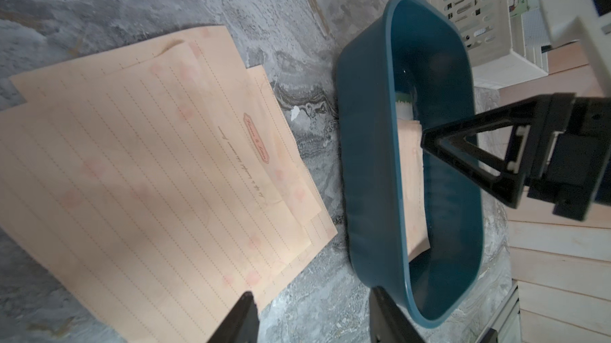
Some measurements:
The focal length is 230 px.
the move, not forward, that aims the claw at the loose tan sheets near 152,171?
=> Go 3.4 inches left and 1.2 inches up.
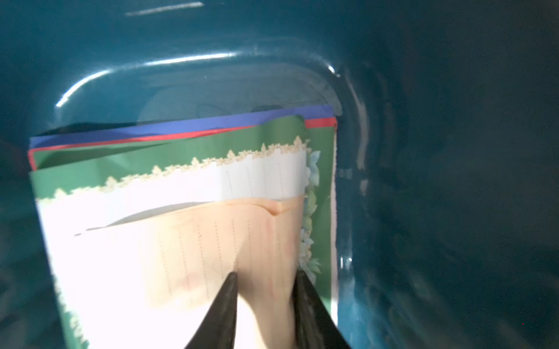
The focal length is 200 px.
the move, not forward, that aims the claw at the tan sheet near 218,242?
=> Go 0.9 inches left and 1.0 inches up.
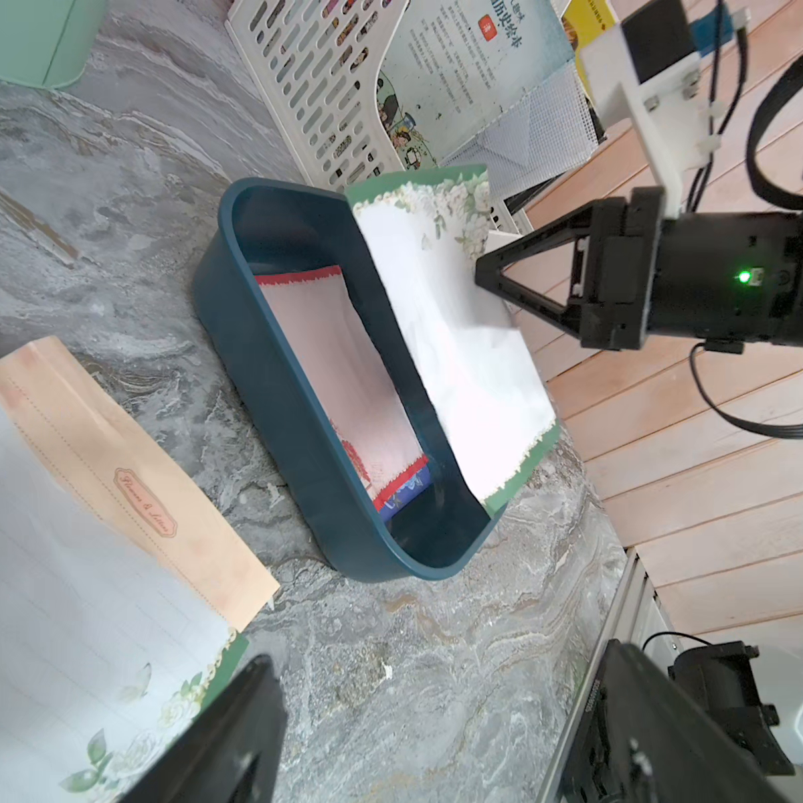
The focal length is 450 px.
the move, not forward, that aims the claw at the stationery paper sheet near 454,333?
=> Go 0.2 inches right and 0.4 inches up.
